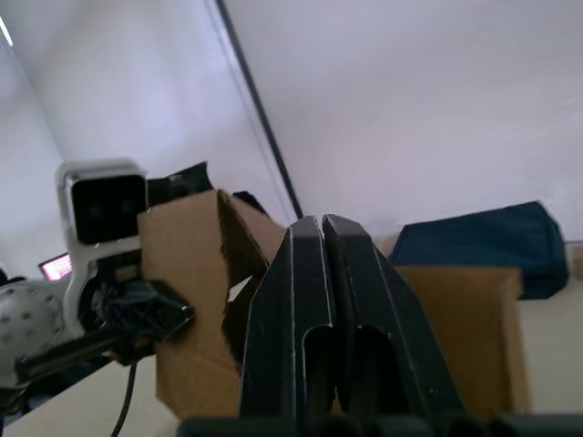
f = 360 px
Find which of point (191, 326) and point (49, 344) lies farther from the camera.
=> Point (49, 344).
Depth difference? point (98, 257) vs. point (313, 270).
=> 13.4 cm.
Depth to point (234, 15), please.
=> 97.0 cm.
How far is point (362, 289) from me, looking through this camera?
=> 6.5 cm.
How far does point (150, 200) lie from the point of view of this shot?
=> 22.8 cm.
